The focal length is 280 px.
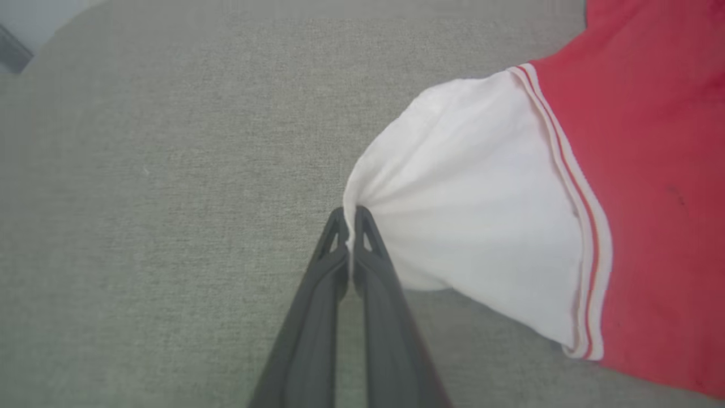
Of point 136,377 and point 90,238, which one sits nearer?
point 136,377

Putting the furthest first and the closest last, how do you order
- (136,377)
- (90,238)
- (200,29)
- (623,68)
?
(200,29) → (623,68) → (90,238) → (136,377)

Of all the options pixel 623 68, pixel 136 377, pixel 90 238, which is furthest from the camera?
pixel 623 68

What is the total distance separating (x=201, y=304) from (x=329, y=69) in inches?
6.77

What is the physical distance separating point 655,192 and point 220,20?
1.139ft

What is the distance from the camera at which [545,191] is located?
0.513 ft

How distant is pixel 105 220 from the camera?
158mm

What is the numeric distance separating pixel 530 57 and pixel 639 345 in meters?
0.196

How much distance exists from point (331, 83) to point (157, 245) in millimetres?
149

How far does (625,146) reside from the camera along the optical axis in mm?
170

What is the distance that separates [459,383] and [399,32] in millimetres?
243

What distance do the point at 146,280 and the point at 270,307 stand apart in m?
0.069

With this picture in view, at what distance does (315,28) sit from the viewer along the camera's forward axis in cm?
23.2

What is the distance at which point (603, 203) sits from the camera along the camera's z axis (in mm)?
153

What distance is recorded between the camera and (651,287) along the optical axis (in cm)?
13.1

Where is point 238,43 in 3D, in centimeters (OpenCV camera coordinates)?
(-10.0, -12.4, 22.5)

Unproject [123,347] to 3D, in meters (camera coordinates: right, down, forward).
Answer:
(-0.116, 0.075, 0.130)

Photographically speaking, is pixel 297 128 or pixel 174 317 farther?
pixel 297 128

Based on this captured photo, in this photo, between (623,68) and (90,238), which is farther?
(623,68)

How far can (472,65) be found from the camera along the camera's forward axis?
20.3 centimetres

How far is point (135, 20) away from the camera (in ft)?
0.845

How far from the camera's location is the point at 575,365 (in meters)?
0.126

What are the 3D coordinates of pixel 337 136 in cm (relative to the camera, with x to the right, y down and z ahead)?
(-1.5, -3.7, 17.7)
